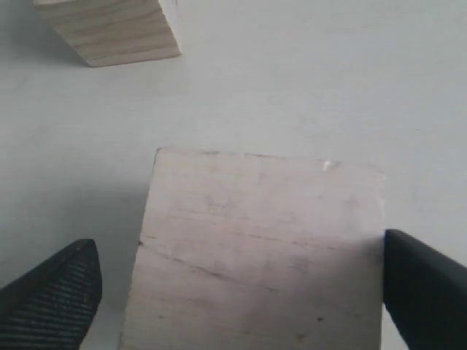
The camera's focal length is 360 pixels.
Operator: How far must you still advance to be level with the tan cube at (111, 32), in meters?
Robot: About 0.112 m along the axis.
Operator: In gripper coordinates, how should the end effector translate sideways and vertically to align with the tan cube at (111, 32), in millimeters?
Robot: Move 67 mm left and 70 mm up.
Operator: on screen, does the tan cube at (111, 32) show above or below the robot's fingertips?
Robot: The tan cube at (111, 32) appears above the robot's fingertips in the 2D image.
